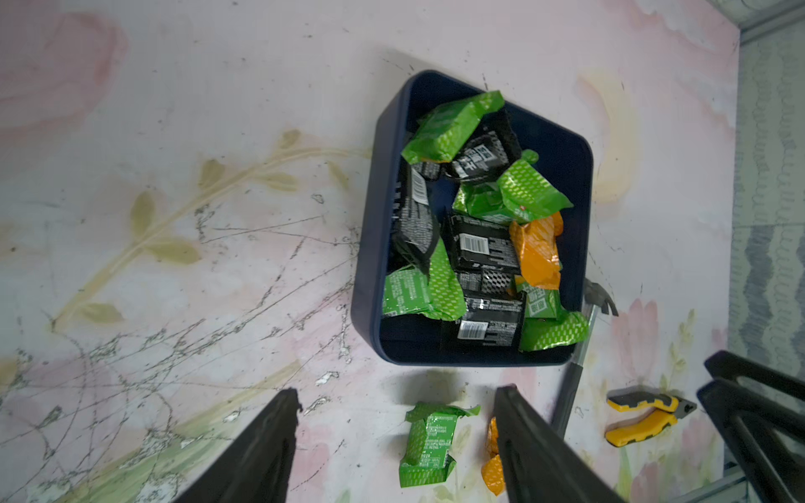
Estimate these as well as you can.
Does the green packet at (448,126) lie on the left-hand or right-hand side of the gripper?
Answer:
That's right.
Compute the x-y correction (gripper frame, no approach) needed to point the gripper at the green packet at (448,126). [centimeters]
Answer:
It's 3.6 cm right and 6.8 cm up in the gripper's frame.
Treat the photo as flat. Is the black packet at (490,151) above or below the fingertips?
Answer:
In the photo, the black packet at (490,151) is above the fingertips.
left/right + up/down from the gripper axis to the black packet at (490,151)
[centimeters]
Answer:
In the gripper's frame, pointing the fingers straight at the black packet at (490,151) calls for a shift of 7.8 cm right and 4.7 cm up.
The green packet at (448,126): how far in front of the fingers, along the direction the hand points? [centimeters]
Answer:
14.6 cm ahead.
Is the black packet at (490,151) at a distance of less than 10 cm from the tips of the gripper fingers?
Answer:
no
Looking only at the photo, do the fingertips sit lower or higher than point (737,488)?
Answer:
The fingertips are higher in the photo.
